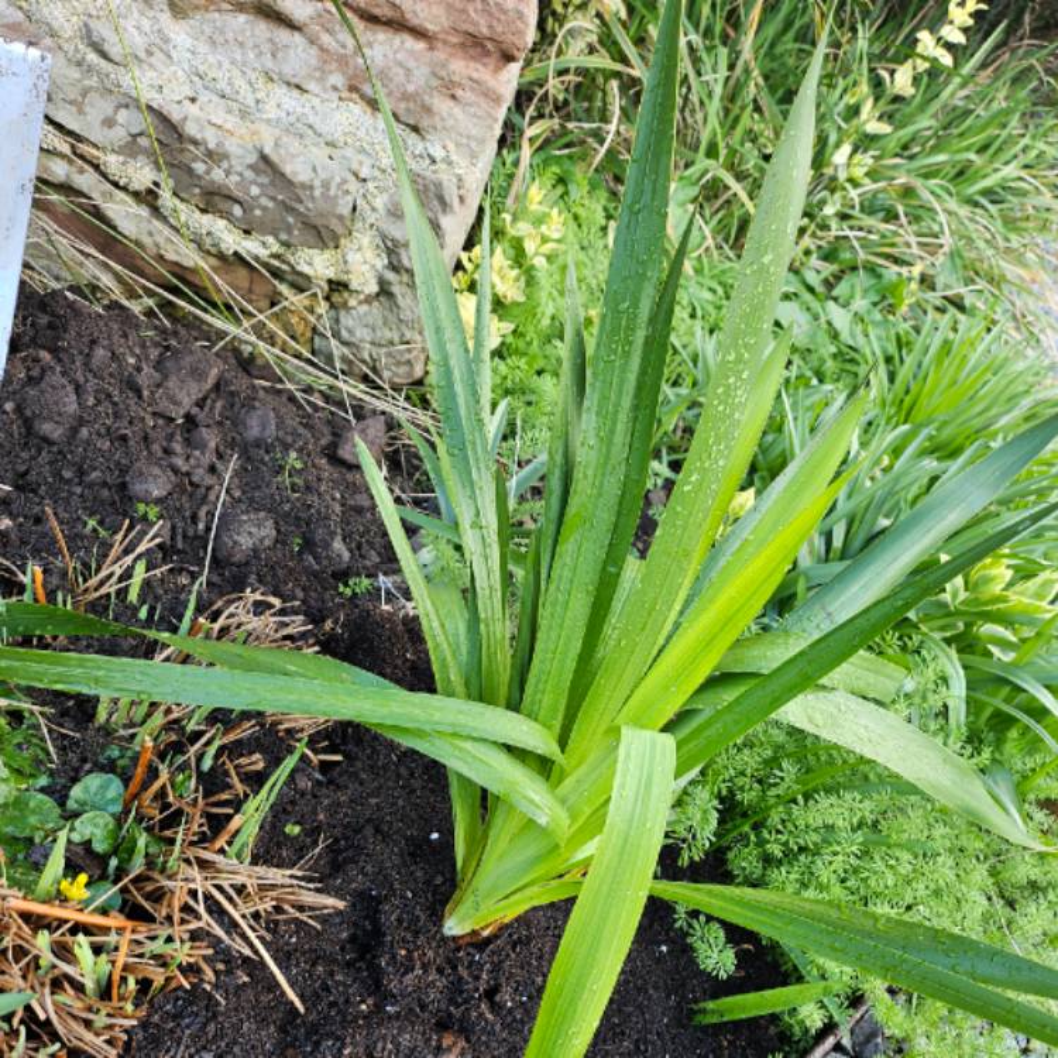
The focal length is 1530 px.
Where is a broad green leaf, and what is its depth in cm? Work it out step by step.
Location: (721, 412)
Endpoints: (619, 700), (817, 51)
Size in pixels = sqrt((817 - 619)^2 + (700 - 51)^2) = 679 px
Physical size: about 36.9 cm
Distance from the camera = focal length * physical size / size in pixels = 1530 * 36.9 / 679 = 83.1 cm
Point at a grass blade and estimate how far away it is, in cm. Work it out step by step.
Location: (762, 1002)
Endpoints: (694, 1016), (840, 986)
Size in pixels = sqrt((840 - 694)^2 + (1016 - 986)^2) = 149 px
Physical size: about 9.5 cm
Distance from the camera = focal length * physical size / size in pixels = 1530 * 9.5 / 149 = 97.6 cm
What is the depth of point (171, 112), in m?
1.160
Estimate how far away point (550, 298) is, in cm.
142.5
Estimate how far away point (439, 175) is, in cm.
123.1
